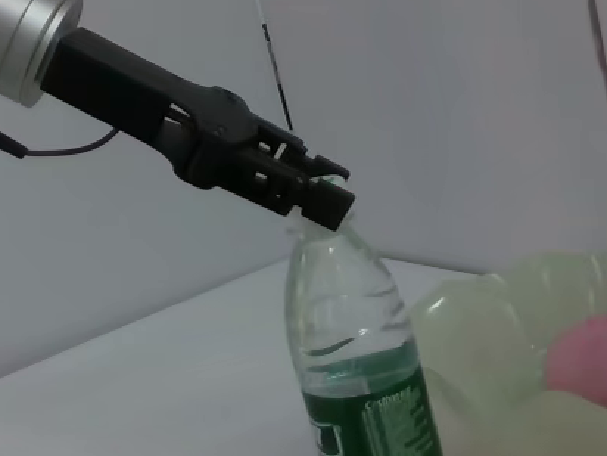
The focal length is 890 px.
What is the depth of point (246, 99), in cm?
92.6
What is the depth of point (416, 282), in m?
0.791
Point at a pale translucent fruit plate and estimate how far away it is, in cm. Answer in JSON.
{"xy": [486, 328], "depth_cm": 57.9}
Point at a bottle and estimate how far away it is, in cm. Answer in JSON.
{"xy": [355, 360], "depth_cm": 41.3}
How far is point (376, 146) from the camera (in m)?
0.833
